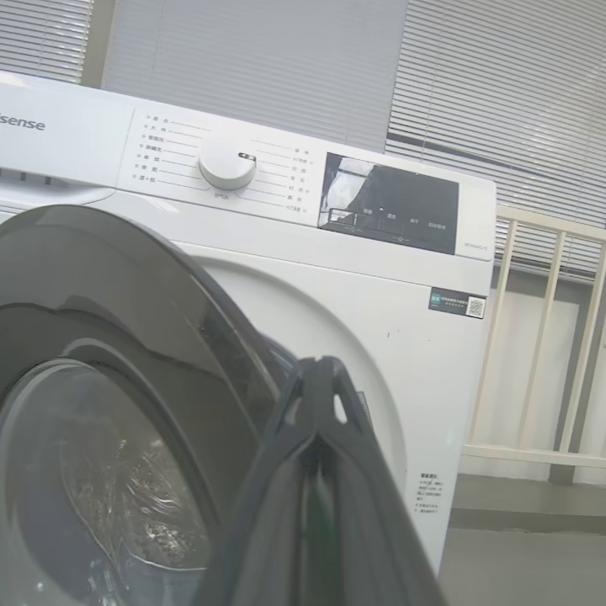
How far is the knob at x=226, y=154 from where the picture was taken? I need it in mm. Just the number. 384
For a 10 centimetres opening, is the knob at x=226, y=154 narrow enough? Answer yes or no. Yes.
